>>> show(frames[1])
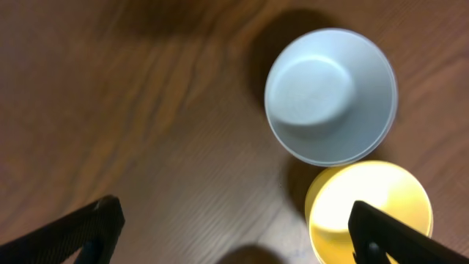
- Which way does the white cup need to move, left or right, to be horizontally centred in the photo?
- Left.
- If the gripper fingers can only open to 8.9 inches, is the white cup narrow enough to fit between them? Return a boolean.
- True
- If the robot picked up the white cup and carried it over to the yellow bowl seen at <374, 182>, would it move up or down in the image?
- Down.
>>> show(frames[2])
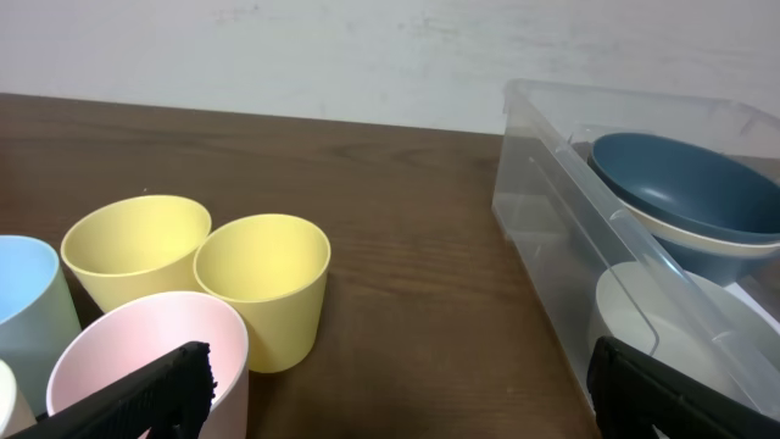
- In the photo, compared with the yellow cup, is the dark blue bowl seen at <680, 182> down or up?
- Up.
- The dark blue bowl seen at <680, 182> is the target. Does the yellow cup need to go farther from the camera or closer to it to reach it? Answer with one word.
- Farther.
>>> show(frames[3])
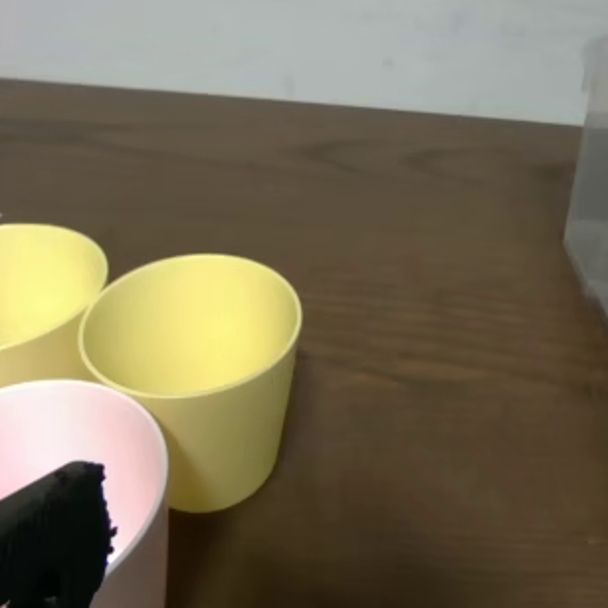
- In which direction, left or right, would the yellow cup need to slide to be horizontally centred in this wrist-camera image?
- Right.
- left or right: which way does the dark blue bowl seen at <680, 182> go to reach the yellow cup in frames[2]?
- Left.
